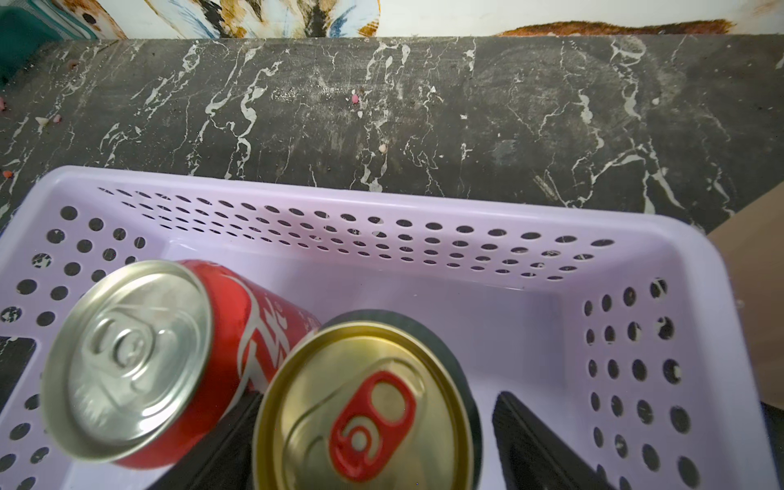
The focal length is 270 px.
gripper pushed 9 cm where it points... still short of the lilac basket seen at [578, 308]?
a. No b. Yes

a.

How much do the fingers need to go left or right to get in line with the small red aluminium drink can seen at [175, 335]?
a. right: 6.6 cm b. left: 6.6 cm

b.

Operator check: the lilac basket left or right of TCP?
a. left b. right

b.

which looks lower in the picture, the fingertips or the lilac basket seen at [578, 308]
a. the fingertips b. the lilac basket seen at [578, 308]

a.

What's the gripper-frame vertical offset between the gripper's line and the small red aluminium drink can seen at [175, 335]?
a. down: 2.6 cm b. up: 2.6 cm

b.

